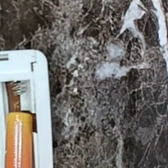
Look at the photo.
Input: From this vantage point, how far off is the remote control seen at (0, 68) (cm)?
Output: 9.9
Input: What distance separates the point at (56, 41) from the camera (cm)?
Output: 12.3
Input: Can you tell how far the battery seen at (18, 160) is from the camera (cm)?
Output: 9.5
